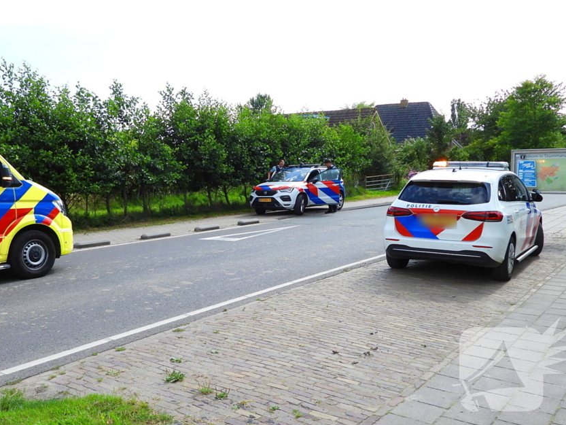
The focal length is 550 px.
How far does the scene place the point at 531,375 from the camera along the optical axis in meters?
4.43

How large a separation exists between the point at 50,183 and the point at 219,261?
692cm

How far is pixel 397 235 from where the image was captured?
8.51 metres

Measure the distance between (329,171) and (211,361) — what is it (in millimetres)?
17384

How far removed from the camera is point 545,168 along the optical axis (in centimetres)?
1204

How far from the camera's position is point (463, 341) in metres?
5.38

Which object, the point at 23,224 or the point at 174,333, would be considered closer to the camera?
the point at 174,333

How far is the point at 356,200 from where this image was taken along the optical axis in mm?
27567

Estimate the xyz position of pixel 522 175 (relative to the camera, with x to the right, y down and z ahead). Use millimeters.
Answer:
(5268, -826, 12253)

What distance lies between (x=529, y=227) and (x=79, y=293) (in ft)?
23.7

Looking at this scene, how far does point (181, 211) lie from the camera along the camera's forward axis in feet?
64.0

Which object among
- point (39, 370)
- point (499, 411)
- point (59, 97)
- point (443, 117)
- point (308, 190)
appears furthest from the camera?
point (443, 117)

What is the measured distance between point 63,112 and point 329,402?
1305 cm

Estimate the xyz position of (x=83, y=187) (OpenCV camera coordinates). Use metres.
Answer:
(-5.53, -0.70, 15.07)

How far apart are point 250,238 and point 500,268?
21.8 feet

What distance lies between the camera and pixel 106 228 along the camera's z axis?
1605 cm

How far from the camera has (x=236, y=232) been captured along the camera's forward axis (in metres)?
14.7

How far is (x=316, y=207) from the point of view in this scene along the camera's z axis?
78.9 feet

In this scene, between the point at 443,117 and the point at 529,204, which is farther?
the point at 443,117

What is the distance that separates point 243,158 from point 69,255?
10765 mm

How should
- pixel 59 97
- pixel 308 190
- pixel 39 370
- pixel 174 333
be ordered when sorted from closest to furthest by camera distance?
pixel 39 370 < pixel 174 333 < pixel 59 97 < pixel 308 190

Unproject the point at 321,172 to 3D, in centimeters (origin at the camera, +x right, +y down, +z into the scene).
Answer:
(147, -155, 2124)

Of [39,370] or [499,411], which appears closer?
[499,411]
